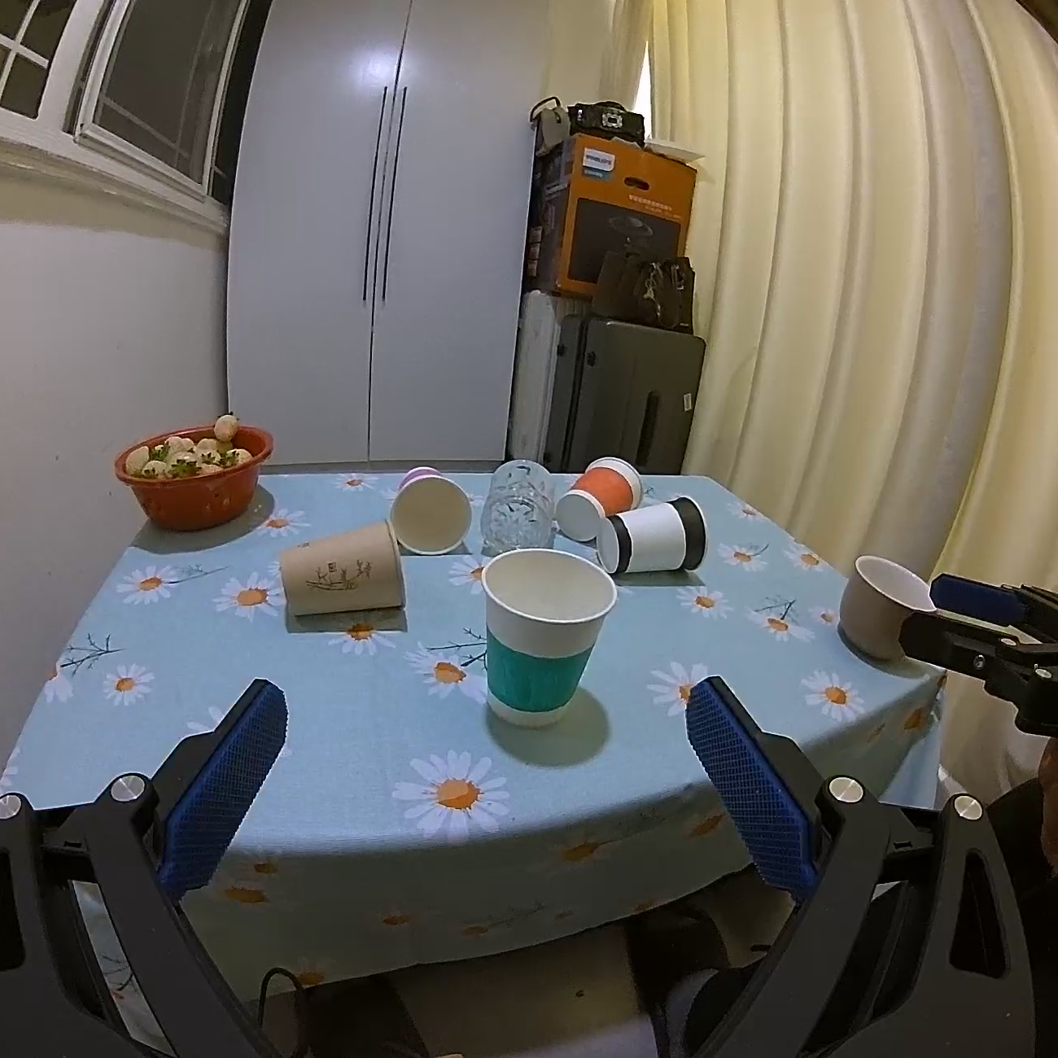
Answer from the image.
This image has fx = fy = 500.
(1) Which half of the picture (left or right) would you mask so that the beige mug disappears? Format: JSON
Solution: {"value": "right"}
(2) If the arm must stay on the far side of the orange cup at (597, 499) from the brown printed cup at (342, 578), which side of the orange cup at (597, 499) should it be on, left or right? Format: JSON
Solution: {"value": "right"}
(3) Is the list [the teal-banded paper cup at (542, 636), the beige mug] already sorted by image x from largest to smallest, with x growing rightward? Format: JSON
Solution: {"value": "no"}
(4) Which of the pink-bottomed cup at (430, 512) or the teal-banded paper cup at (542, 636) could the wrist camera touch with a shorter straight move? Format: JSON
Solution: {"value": "the teal-banded paper cup"}
